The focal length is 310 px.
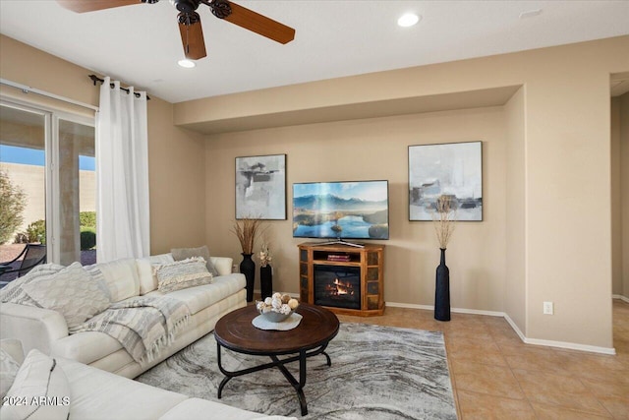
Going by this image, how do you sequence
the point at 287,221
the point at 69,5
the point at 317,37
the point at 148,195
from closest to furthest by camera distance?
the point at 69,5 → the point at 317,37 → the point at 148,195 → the point at 287,221

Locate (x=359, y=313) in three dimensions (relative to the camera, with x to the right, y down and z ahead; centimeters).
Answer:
(54, 126, 376)

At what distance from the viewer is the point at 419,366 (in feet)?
8.30

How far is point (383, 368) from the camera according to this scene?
2.51m

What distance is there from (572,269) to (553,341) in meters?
0.71

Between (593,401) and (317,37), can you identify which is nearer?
(593,401)

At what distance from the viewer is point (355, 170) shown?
422cm

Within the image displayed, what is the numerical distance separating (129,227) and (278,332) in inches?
96.4

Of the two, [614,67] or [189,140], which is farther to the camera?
[189,140]

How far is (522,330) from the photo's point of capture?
3076mm

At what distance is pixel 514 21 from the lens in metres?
2.46

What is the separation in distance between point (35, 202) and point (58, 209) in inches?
7.6

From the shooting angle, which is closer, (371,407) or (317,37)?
(371,407)

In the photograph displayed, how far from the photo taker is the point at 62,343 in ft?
6.60

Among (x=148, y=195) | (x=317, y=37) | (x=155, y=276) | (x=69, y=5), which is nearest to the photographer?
(x=69, y=5)

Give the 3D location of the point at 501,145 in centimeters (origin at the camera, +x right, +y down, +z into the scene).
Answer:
(221, -77, 364)

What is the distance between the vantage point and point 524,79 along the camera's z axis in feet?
9.68

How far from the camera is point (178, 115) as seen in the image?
4367 millimetres

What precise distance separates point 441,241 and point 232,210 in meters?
3.08

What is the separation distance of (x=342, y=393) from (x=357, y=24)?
2815mm

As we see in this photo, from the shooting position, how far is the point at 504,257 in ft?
12.1

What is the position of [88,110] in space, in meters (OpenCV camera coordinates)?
(-2.44, -1.08, 3.35)

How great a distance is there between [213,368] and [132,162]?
2.57m
